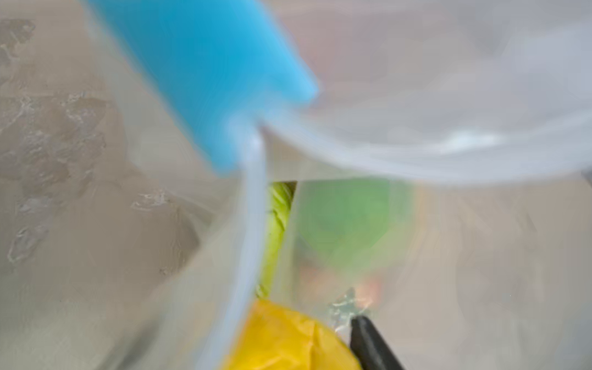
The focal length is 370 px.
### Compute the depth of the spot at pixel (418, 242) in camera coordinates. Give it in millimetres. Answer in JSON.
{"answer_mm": 349}

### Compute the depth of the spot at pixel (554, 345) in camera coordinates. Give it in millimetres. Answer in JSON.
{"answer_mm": 380}

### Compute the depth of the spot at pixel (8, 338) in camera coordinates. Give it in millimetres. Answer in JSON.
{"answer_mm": 206}

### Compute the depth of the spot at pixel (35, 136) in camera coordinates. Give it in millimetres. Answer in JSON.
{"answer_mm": 238}

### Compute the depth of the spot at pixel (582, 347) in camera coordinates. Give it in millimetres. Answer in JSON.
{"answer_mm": 394}

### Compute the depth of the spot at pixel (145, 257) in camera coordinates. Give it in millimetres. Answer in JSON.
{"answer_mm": 249}

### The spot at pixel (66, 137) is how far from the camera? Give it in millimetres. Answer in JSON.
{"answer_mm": 247}

